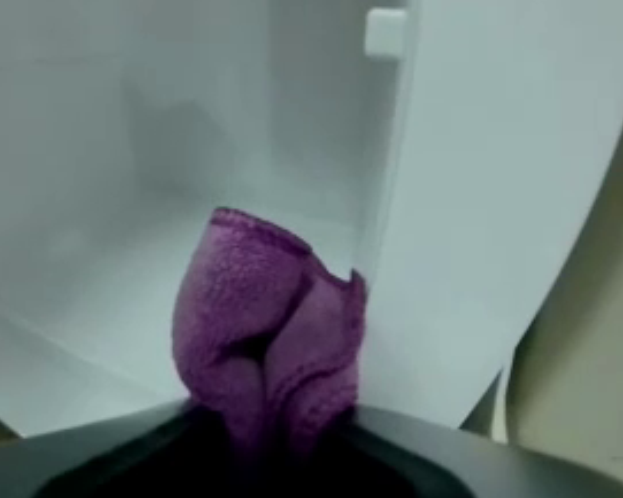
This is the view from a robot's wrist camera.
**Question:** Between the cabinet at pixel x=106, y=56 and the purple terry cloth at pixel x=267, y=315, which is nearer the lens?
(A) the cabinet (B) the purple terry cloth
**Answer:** B

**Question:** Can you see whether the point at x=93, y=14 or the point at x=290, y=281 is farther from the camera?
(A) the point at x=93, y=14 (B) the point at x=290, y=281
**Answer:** A

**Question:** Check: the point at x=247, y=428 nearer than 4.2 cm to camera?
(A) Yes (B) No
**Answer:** B

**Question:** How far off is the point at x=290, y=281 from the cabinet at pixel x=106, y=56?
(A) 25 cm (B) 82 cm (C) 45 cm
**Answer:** A

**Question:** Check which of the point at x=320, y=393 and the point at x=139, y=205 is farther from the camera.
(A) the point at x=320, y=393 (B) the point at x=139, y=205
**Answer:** B

